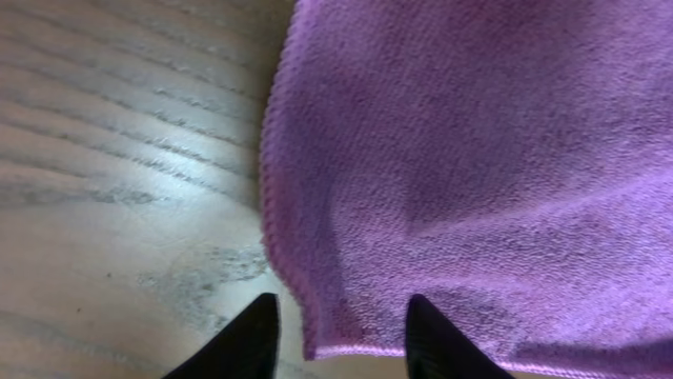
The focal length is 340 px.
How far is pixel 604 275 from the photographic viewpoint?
0.432ft

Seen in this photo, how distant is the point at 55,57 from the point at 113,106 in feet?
0.05

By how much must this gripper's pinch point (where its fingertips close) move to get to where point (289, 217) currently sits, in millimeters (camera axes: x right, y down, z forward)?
(-13, -26, 2)

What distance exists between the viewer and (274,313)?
9.1 centimetres

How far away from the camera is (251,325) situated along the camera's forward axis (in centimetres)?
7.2

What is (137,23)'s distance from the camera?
0.277ft

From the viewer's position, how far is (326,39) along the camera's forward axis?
88 millimetres

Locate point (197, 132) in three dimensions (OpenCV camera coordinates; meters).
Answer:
(-0.040, -0.016, 0.096)

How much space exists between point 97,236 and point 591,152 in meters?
0.16

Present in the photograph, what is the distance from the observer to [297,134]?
0.310ft

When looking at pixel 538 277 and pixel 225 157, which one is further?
pixel 538 277

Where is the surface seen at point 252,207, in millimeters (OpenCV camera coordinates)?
(-27, 6, 108)

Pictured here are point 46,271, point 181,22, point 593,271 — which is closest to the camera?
point 181,22

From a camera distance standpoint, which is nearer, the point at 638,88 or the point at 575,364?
the point at 638,88

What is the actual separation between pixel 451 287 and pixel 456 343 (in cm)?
6.2

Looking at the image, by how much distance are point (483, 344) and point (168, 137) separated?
135 millimetres

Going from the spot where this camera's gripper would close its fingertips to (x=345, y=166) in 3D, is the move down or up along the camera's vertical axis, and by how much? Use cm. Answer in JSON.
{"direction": "up", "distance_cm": 4.1}

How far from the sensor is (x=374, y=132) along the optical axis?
9.9cm

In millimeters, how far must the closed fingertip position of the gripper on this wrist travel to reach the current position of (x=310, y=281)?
14

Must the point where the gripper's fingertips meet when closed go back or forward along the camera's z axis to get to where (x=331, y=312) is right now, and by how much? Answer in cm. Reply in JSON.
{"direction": "forward", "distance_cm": 1.8}

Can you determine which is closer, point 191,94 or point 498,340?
point 191,94

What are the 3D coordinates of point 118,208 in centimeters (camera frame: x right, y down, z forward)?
(-6.7, 0.6, 10.3)

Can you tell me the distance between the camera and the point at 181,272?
114 millimetres

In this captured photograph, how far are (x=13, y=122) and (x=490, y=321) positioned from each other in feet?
0.55

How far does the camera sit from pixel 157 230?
107mm

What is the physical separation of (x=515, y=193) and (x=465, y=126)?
0.095 feet

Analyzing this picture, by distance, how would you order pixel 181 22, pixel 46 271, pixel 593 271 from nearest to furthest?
pixel 181 22
pixel 46 271
pixel 593 271
